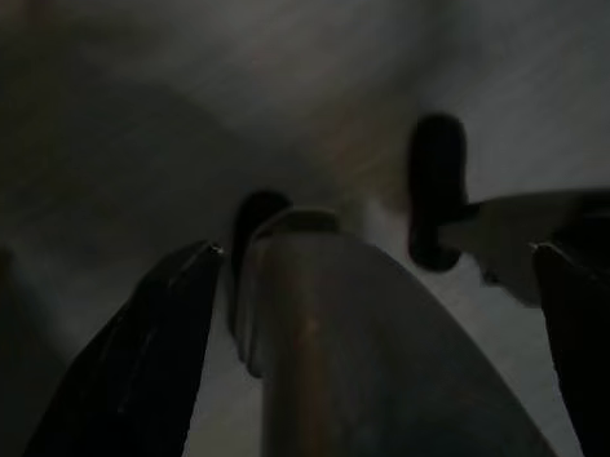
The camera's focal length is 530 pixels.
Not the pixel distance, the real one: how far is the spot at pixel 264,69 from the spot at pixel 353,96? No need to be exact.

10 cm

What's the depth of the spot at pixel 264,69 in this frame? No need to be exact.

58 cm

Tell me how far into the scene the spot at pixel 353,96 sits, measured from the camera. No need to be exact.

59 cm

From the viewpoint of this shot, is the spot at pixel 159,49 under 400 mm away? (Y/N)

N

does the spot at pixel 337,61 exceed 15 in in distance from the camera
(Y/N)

Y

